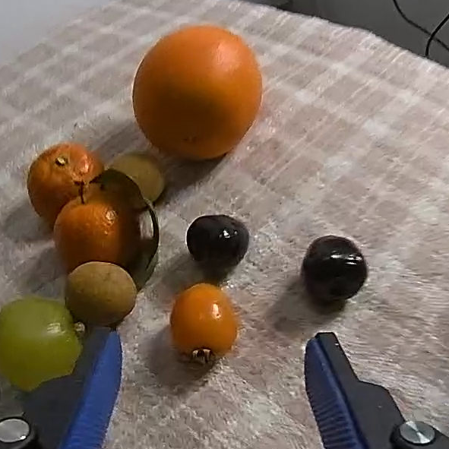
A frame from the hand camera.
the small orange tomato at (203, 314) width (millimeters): 23
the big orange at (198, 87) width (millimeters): 62
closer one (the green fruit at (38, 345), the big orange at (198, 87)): green fruit
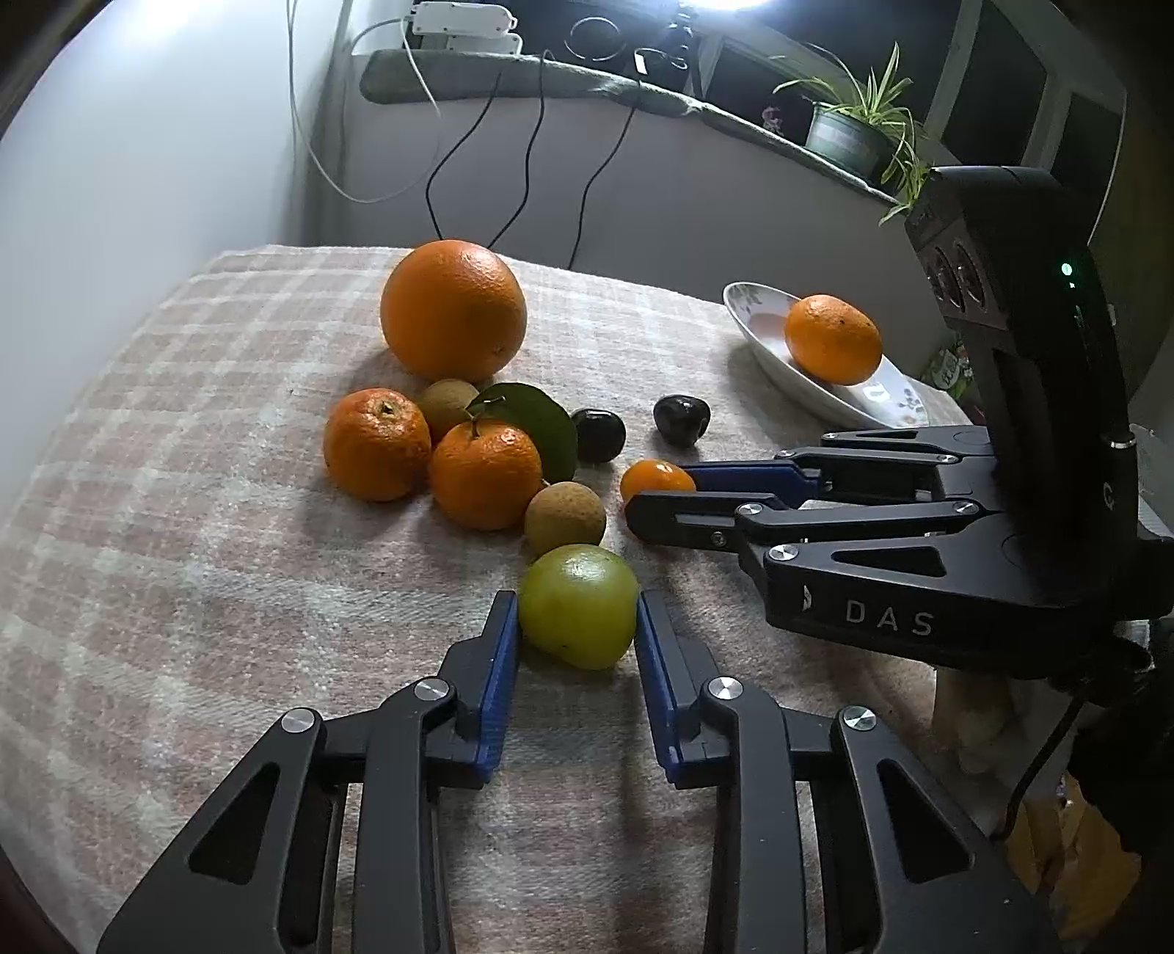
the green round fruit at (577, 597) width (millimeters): 30
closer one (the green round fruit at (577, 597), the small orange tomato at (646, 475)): green round fruit
